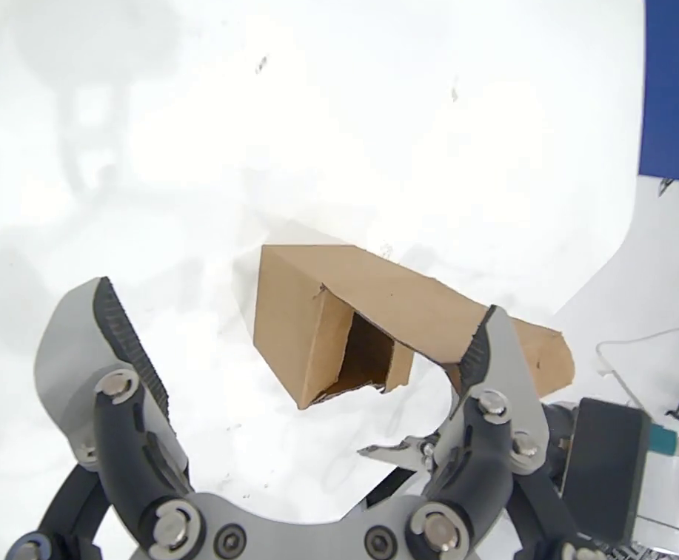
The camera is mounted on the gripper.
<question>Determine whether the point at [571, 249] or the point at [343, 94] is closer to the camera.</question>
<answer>The point at [343, 94].</answer>
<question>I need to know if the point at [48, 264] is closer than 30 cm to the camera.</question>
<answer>Yes.</answer>
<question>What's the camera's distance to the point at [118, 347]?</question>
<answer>Approx. 8.4 cm.</answer>
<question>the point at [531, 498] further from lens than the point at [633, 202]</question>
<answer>No.</answer>
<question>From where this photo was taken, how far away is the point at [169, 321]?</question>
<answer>Approx. 22.3 cm.</answer>
